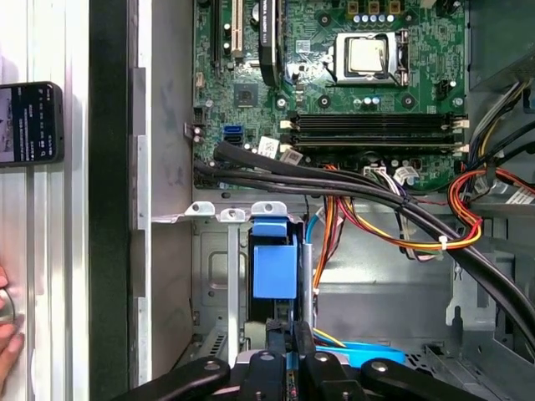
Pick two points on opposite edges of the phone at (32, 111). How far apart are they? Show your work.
Physical span ≈ 7.9 cm
Edges: (32, 82), (32, 164)
Span in pixels = 164 - 82 = 82 px
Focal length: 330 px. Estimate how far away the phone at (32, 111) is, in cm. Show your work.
Distance from the camera = focal length * physical span / span in pixels = 330 * 7.9 / 82 = 31.8 cm
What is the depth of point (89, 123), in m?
0.150
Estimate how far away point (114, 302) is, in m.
0.149
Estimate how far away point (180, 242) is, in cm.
28.3
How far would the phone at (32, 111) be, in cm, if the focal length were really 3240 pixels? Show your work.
Distance from the camera = focal length * physical span / span in pixels = 3240 * 7.9 / 82 = 312.1 cm
